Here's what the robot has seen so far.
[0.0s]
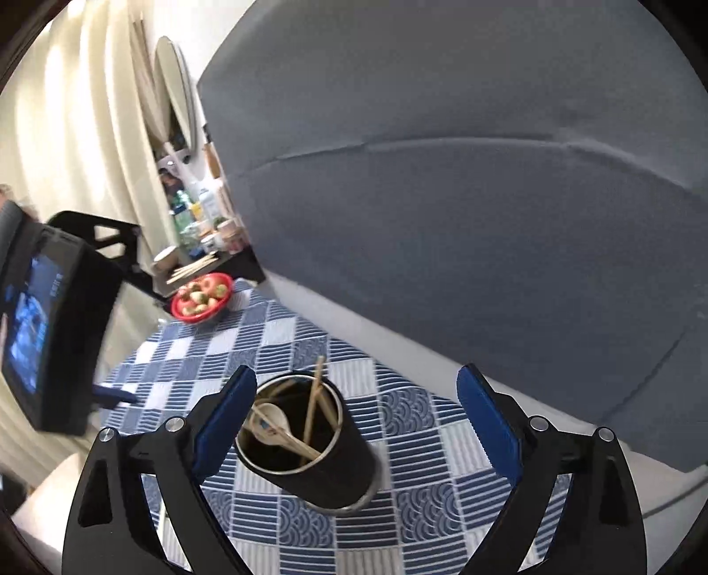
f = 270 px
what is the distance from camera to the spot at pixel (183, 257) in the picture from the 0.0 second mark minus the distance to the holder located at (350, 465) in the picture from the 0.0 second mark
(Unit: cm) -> 75.9
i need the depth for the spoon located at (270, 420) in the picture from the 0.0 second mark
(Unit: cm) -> 23.4
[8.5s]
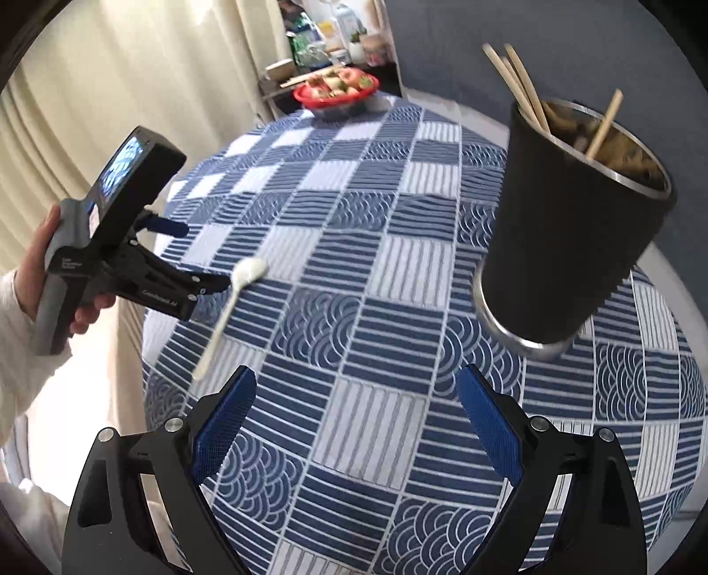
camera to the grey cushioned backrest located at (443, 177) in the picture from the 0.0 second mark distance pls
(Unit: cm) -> 23.1
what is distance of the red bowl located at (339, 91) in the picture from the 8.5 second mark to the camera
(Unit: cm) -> 42.4
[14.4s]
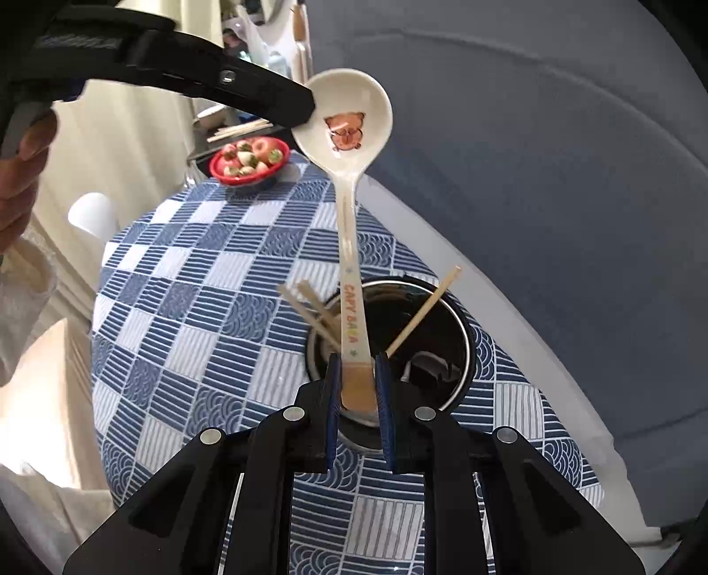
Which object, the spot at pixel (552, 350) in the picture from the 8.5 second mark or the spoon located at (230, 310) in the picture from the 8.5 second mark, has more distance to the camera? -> spoon located at (230, 310) in the picture from the 8.5 second mark
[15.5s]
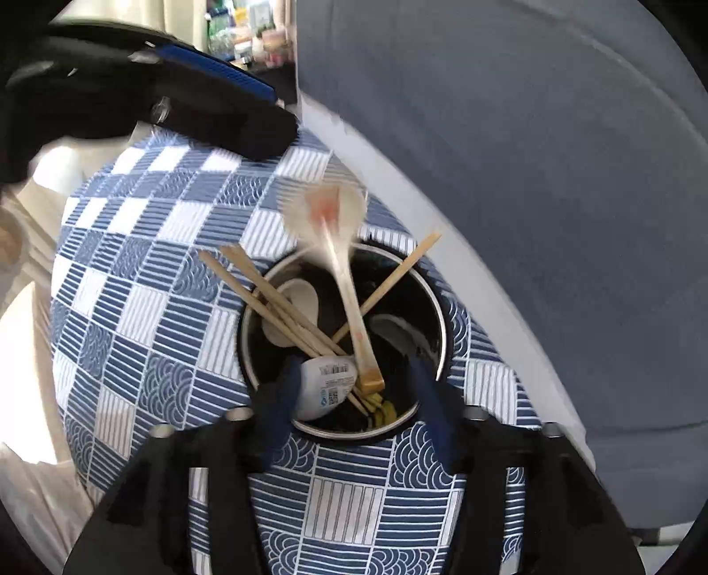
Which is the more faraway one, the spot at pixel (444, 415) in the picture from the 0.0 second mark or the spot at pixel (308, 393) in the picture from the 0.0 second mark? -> spot at pixel (444, 415) in the picture from the 0.0 second mark
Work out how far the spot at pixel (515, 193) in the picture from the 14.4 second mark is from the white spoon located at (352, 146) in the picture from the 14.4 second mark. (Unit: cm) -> 24.7
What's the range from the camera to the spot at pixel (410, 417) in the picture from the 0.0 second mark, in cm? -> 34.2
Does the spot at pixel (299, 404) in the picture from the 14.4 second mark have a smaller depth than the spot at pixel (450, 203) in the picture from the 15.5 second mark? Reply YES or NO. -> YES
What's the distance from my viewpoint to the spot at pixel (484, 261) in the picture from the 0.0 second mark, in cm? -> 25.0
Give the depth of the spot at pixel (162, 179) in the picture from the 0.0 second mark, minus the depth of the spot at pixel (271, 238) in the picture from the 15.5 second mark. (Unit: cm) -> 69.4
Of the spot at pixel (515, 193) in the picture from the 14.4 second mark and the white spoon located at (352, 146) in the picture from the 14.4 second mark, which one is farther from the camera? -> spot at pixel (515, 193) in the picture from the 14.4 second mark
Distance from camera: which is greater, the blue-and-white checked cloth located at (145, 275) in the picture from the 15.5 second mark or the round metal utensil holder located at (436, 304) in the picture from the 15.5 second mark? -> blue-and-white checked cloth
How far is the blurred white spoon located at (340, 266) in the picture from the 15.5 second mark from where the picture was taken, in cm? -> 13.9
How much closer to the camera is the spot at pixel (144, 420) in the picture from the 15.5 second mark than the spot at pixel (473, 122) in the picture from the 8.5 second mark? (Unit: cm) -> 21.3
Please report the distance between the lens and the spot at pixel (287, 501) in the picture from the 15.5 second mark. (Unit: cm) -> 20.8
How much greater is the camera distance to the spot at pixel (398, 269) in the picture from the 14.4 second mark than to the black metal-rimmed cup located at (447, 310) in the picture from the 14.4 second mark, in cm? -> 22.6
